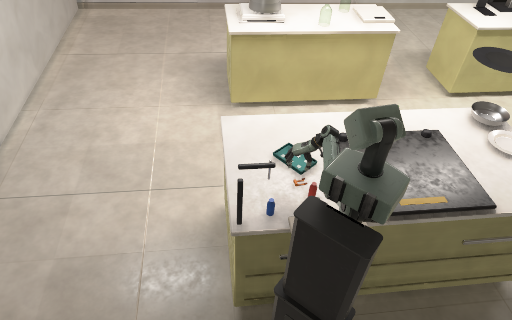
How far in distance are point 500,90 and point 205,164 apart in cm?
354.6

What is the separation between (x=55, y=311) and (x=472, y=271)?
2621 millimetres

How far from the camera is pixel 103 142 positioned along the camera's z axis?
11.617 ft

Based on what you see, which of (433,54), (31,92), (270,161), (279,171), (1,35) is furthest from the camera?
(433,54)

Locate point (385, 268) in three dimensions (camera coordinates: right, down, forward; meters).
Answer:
(0.767, 0.643, 2.258)

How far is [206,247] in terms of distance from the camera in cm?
274.5

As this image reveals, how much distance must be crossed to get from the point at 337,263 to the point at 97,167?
9.135 feet

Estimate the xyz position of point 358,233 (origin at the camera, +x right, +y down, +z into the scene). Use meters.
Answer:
(0.266, 0.191, 0.991)

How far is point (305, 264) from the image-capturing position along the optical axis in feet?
3.662

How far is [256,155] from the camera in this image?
2.227m

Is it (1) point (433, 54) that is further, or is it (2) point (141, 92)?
(1) point (433, 54)

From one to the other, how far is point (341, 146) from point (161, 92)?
2.561 m

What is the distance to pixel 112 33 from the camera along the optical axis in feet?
17.149

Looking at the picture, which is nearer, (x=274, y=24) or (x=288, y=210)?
(x=288, y=210)

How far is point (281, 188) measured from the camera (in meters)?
2.040

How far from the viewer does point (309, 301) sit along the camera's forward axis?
1.212 meters

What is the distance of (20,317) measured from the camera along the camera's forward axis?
231.3 cm

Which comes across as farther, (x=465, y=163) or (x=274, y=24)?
(x=274, y=24)

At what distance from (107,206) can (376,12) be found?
10.326ft

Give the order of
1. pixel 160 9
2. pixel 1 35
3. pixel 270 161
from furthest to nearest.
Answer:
pixel 160 9 → pixel 1 35 → pixel 270 161

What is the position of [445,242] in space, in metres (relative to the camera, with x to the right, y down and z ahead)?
(1.065, 0.464, 2.143)

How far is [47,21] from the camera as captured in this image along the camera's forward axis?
461.8 cm

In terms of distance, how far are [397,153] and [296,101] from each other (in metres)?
2.072
